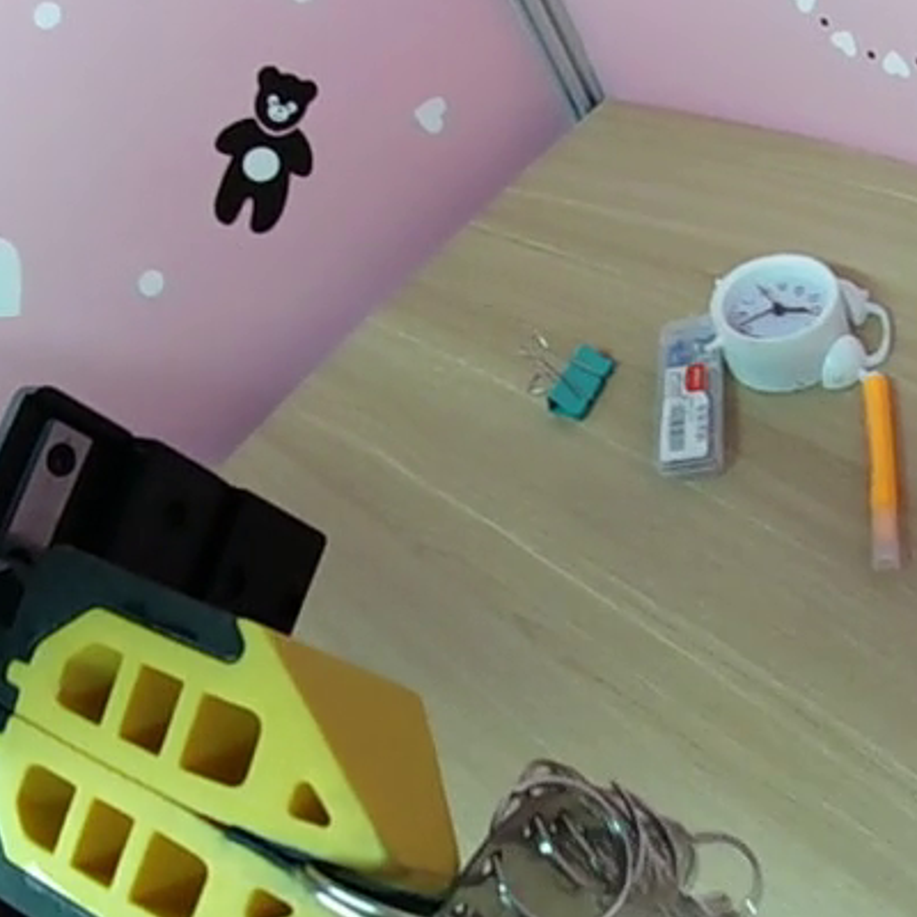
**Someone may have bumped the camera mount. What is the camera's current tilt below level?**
approx. 41°

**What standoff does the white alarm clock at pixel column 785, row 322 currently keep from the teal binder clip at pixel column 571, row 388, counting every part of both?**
approx. 87 millimeters

